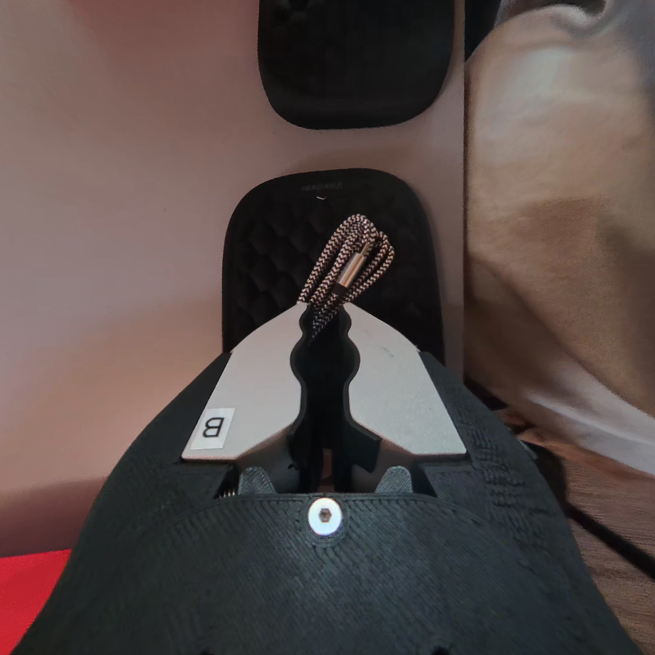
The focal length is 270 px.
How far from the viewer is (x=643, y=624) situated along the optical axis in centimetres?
73.1

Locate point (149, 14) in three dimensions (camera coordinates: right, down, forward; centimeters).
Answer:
(-13.6, -23.9, 21.0)

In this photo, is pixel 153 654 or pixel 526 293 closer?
pixel 153 654

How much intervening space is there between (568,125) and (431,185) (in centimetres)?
7.4

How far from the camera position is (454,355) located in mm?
162

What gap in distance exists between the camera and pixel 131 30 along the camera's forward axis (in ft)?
0.689

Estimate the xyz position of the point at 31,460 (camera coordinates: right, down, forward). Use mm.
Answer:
(-195, 87, 181)

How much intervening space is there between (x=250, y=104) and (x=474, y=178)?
0.531 ft

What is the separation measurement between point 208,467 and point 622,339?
188 mm

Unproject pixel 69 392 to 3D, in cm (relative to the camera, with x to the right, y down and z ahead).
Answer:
(-17.3, 4.3, 18.4)

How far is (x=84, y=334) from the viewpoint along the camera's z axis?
7.37 inches

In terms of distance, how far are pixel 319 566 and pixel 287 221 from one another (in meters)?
0.156

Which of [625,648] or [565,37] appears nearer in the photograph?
[625,648]

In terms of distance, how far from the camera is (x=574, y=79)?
154mm

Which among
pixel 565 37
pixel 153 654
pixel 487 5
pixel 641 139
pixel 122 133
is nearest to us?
pixel 153 654

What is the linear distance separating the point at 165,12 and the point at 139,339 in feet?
0.817

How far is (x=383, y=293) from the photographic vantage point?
0.495 ft

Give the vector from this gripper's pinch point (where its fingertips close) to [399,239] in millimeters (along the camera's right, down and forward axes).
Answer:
(41, -39, 10)

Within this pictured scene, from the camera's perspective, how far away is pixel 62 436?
7.12 inches

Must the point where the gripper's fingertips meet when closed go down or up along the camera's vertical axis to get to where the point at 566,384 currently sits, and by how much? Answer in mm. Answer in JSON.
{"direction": "down", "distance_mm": 46}

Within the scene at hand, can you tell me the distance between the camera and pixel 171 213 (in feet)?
0.626

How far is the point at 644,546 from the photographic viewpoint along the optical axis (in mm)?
731

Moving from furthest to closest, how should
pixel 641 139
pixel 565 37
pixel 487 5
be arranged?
pixel 487 5, pixel 565 37, pixel 641 139

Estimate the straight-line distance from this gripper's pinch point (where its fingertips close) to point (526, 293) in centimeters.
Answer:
12.0

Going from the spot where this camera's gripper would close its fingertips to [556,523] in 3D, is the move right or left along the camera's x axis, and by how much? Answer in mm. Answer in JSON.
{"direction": "right", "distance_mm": 44}

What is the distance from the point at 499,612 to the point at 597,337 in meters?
0.160

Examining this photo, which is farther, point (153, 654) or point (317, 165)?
point (317, 165)
